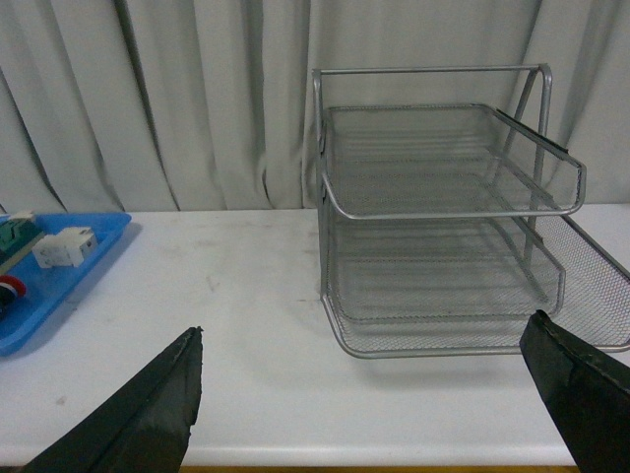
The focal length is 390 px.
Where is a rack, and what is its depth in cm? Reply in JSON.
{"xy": [449, 238], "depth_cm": 62.9}
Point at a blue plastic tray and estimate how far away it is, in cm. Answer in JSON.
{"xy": [49, 286], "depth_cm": 55.8}
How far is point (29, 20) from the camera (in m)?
0.55
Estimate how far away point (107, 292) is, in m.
0.55
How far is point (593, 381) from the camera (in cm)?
7.7
